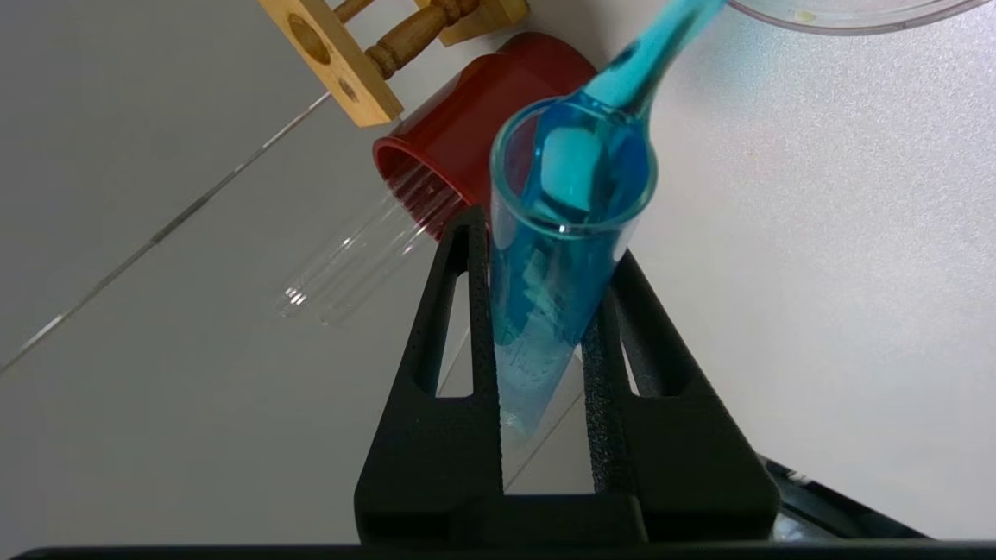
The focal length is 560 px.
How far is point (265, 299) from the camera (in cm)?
41.9
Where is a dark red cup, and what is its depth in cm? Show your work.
Location: (537, 69)
Opposite edges: (400, 201), (579, 53)
Apparent size = √((579 - 400)² + (201 - 53)²) = 232 px
Actual size ≈ 10.7 cm
Depth = focal length × actual size / apparent size = 560 × 10.7 / 232 = 25.8 cm
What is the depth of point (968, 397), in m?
0.24
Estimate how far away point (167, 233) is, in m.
0.38
